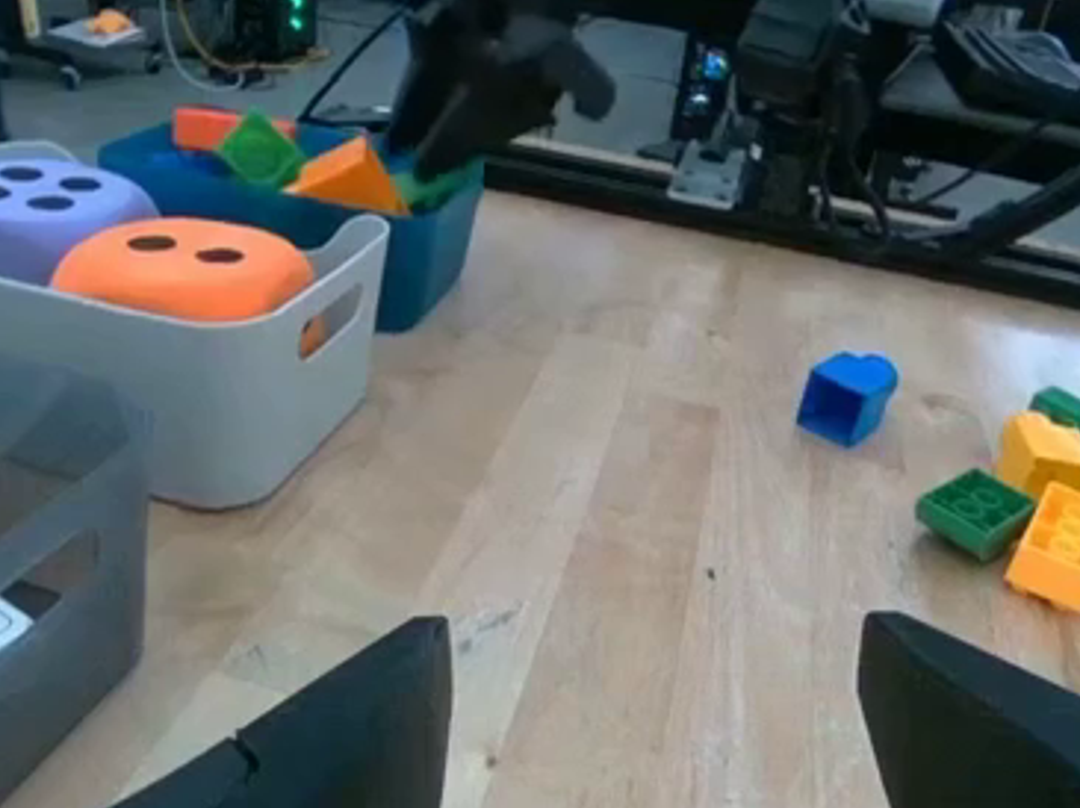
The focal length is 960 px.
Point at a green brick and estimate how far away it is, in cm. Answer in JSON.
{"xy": [978, 511], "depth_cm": 41.0}
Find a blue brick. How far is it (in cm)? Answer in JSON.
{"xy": [854, 378], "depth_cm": 47.1}
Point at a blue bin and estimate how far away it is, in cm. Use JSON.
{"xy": [190, 187], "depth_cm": 48.4}
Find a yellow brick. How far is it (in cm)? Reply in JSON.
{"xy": [1049, 455], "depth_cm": 43.2}
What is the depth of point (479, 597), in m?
0.354
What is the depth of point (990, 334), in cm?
62.6
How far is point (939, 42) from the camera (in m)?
0.946
